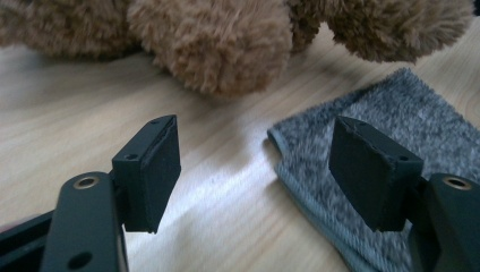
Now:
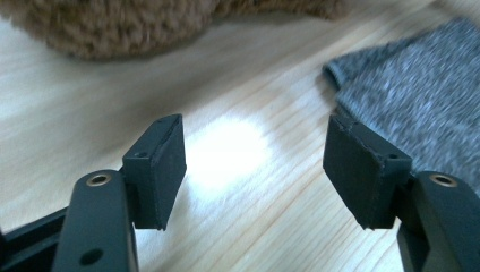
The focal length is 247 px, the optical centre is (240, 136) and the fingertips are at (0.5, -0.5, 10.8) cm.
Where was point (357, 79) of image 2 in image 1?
[295, 149]
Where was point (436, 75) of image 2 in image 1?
[383, 130]
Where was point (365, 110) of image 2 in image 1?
[303, 183]
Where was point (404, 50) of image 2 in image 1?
[347, 109]
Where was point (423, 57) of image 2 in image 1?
[368, 113]
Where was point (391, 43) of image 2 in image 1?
[338, 99]
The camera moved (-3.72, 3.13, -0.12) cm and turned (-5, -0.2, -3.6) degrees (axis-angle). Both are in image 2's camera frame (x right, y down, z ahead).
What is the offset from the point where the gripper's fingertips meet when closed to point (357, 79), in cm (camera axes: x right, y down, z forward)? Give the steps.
In image 1: (295, 149)
Lens distortion: small
Without the rotation = (295, 149) rotated by (5, 0.2, 3.6) degrees = (296, 131)
Shift in x = 296 − 357 = -61 px
Pixels from centre = 296 − 240 = 56 px
Depth = (focal length × move right − pixels from centre × move ahead) ÷ shift = (247 × (-3.72) − 56 × (-0.12)) ÷ (-61) = (-918.84 − (-6.72)) ÷ (-61) = -912.12 ÷ (-61) = 15.0 cm
Right of the camera = (x − centre x) × depth ÷ focal length = (357 − 240) × 15.0 ÷ 247 = 7.1 cm
Down from the camera = (y − centre y) × depth ÷ focal length = (79 − 136) × 15.0 ÷ 247 = -3.5 cm
Offset = (right, down, depth) − fingertips = (7.1, -3.5, 15.0) − (0.5, -0.5, 10.8) = (6.6, -3.0, 4.2) cm
Between the fingers? no
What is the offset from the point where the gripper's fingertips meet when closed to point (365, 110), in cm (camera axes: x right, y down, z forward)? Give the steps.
In image 1: (303, 183)
Lens distortion: small
Without the rotation = (303, 183) rotated by (5, 0.2, 3.6) degrees = (301, 165)
Shift in x = 301 − 365 = -64 px
Pixels from centre = 301 − 240 = 61 px
Depth = (focal length × move right − pixels from centre × move ahead) ÷ shift = (247 × (-3.72) − 61 × (-0.12)) ÷ (-64) = (-918.84 − (-7.32)) ÷ (-64) = -911.52 ÷ (-64) = 14.2 cm
Right of the camera = (x − centre x) × depth ÷ focal length = (365 − 240) × 14.2 ÷ 247 = 7.2 cm
Down from the camera = (y − centre y) × depth ÷ focal length = (110 − 136) × 14.2 ÷ 247 = -1.5 cm
Offset = (right, down, depth) − fingertips = (7.2, -1.5, 14.2) − (0.5, -0.5, 10.8) = (6.7, -1.0, 3.4) cm
Between the fingers? no
